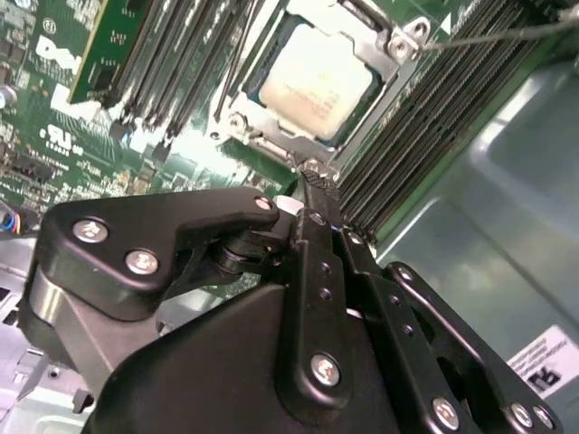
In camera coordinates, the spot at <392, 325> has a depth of 3.3 inches.
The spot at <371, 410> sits 2.7 inches from the camera.
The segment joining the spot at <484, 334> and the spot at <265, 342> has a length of 4.4 inches.
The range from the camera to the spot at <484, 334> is 5.6 inches.
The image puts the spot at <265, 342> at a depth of 2.8 inches.
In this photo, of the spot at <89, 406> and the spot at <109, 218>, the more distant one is the spot at <89, 406>.
